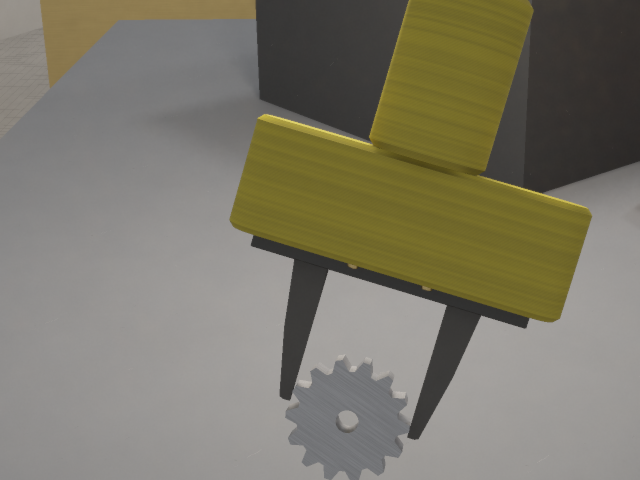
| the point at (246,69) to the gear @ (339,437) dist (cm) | 94.8 |
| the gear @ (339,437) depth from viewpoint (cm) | 54.6 |
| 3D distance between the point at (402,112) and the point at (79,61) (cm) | 104.9 |
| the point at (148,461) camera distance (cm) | 66.7 |
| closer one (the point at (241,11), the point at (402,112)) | point at (402,112) |
